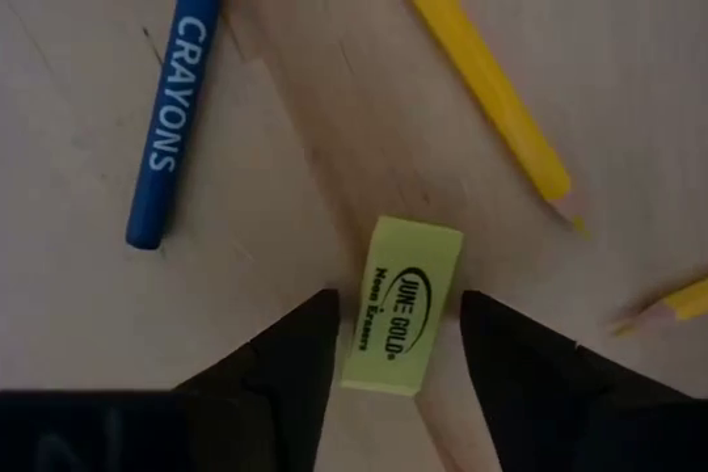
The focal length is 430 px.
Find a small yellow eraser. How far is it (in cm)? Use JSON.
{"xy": [414, 248], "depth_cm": 9.7}
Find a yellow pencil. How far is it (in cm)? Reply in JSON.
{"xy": [561, 190], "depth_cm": 9.6}
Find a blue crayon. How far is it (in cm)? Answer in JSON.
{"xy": [194, 20], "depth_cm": 7.9}
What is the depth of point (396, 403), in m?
0.114
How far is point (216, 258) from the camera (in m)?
0.099
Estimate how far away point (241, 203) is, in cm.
9.6
